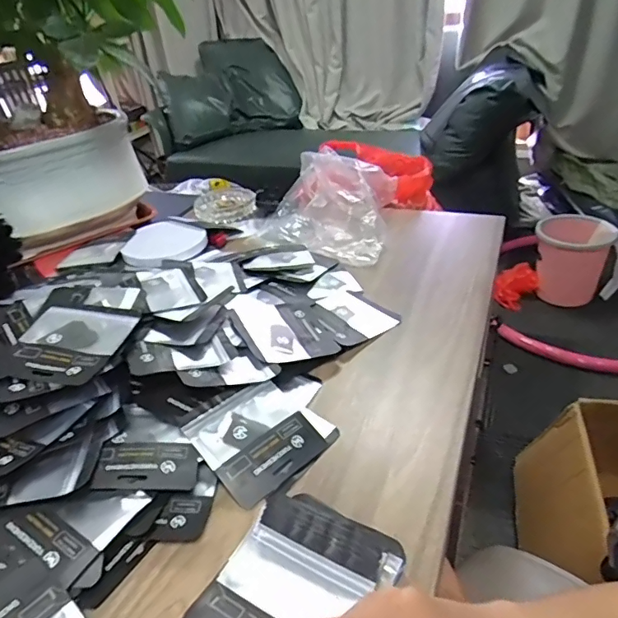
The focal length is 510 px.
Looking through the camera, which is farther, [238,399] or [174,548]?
[238,399]

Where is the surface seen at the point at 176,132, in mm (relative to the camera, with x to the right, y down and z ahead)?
(-700, -930, 2674)

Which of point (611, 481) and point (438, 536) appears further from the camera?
point (611, 481)

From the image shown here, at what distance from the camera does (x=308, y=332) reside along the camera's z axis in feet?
2.003

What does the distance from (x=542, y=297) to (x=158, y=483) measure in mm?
1839

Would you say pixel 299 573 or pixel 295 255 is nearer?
pixel 299 573

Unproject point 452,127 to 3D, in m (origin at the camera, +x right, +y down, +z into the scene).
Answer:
(0.585, -0.740, 2.074)

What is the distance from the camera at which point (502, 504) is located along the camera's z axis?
123.1 centimetres

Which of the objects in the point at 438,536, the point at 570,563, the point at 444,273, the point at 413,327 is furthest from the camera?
the point at 570,563

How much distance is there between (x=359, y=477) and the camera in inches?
18.51

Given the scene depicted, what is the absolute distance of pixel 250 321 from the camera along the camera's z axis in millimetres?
602

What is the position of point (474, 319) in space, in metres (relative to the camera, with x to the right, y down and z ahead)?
(0.212, 0.014, 0.650)

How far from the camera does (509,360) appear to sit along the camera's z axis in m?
1.672

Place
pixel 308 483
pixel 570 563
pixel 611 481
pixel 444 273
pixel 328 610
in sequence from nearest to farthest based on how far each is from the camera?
pixel 328 610, pixel 308 483, pixel 444 273, pixel 570 563, pixel 611 481

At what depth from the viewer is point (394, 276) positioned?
28.98 inches

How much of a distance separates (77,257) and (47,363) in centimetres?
40.0

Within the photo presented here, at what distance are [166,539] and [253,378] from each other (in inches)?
6.63

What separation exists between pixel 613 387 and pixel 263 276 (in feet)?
4.208

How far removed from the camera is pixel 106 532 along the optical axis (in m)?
0.411

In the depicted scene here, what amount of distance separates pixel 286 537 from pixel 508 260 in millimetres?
1879

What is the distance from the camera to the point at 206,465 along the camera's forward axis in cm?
46.0

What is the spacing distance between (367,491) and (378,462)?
0.104 ft

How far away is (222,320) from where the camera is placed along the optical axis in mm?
588
